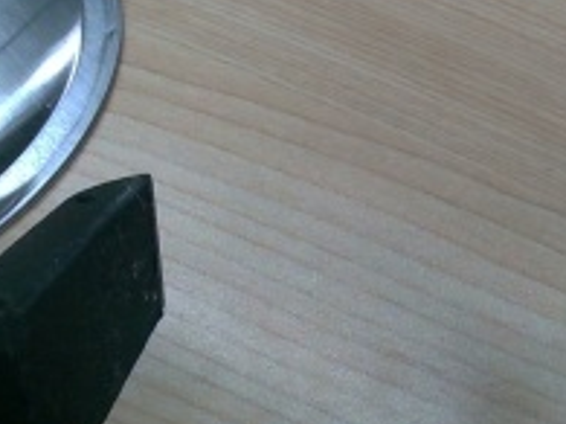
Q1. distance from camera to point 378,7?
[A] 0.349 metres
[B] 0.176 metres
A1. B

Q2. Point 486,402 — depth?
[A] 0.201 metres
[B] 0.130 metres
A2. B

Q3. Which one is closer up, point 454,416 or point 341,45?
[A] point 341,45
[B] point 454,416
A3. B

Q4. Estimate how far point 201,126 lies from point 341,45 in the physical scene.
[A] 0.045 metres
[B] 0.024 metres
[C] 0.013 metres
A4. A

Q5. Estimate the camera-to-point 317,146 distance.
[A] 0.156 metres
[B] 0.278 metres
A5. A

